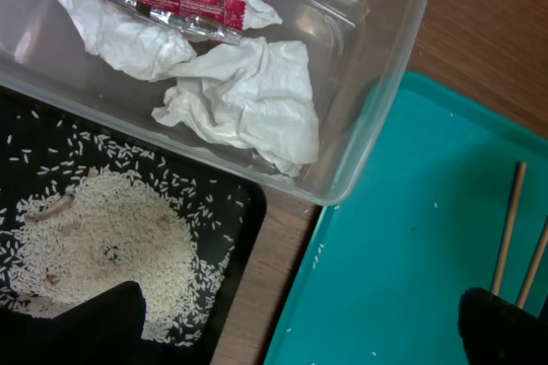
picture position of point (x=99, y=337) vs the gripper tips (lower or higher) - lower
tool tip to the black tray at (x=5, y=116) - 12.0 inches
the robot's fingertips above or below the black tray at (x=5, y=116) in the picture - below
